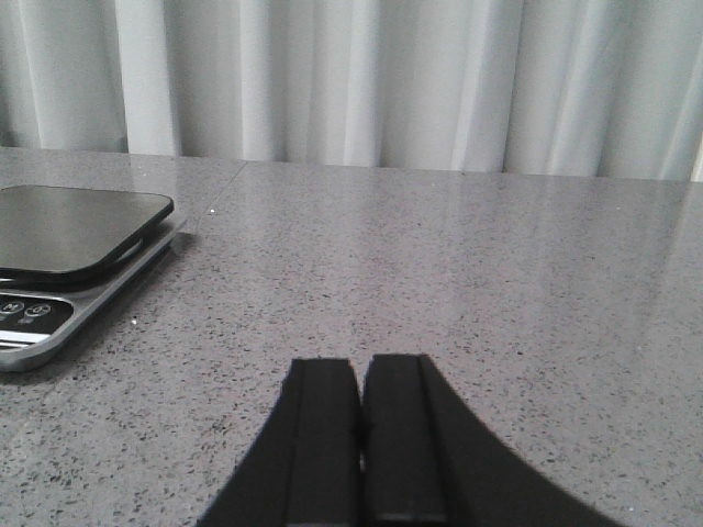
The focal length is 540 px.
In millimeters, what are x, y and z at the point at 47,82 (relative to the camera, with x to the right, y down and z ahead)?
(-369, -206, 671)

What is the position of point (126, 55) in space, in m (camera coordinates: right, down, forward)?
(-0.268, -0.237, 0.662)

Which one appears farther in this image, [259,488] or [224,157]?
[224,157]

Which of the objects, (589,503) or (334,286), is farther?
(334,286)

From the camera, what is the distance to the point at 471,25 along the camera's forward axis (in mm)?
642

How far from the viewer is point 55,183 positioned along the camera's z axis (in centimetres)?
56.3

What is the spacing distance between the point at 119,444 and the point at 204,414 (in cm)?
3.7

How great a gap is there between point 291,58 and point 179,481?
564mm

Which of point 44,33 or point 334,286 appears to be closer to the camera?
point 334,286

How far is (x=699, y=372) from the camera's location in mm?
296

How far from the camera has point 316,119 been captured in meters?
0.700

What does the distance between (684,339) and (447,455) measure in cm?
31.8

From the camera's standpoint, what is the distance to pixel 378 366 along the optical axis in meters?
0.102

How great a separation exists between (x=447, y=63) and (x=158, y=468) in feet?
1.909

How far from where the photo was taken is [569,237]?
1.585 feet

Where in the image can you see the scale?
[66, 235]

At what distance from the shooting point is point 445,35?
0.653 meters

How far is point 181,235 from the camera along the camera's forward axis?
1.469 feet
